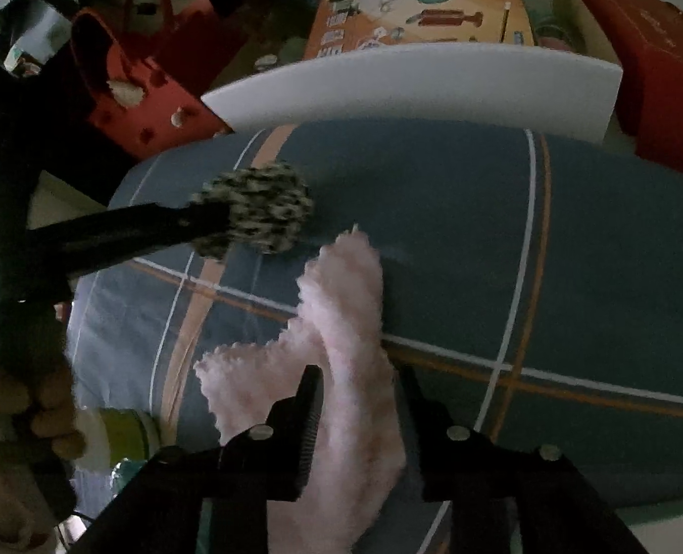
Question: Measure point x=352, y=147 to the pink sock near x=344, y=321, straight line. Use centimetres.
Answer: about 13.3 cm

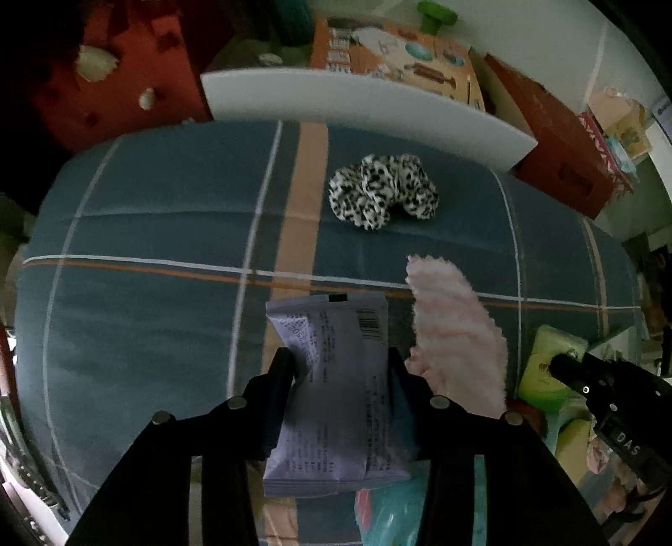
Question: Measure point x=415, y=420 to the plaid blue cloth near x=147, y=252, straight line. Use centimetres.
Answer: about 20.3 cm

